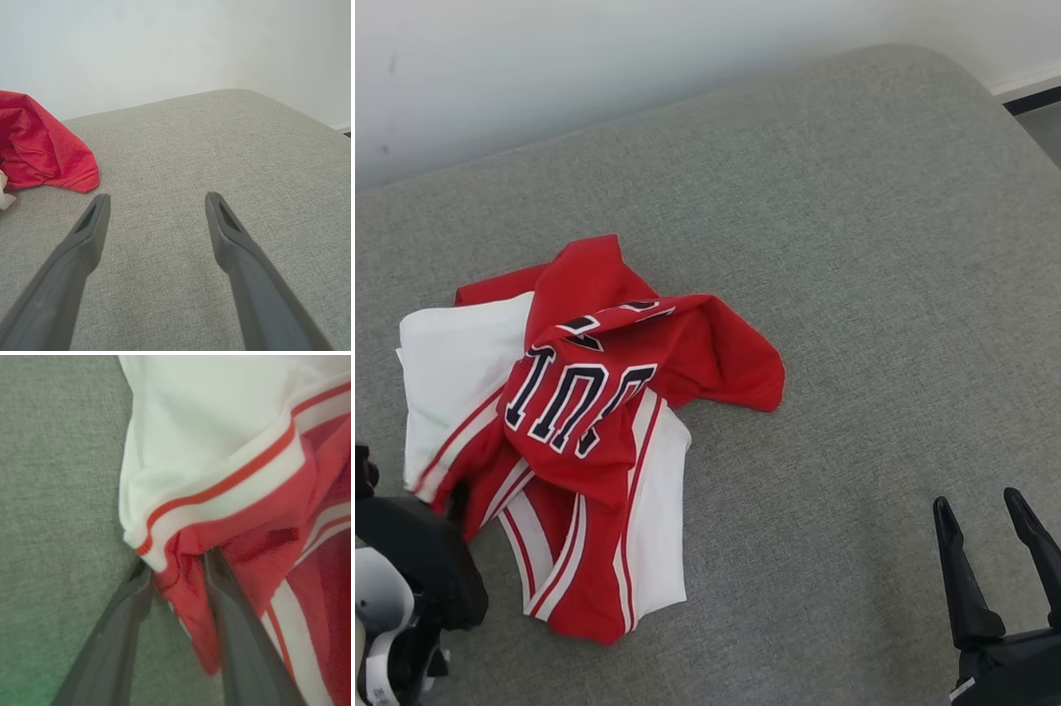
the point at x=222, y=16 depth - 0.583 m
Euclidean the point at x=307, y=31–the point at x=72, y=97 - 0.629 m
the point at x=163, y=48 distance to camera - 0.586 m
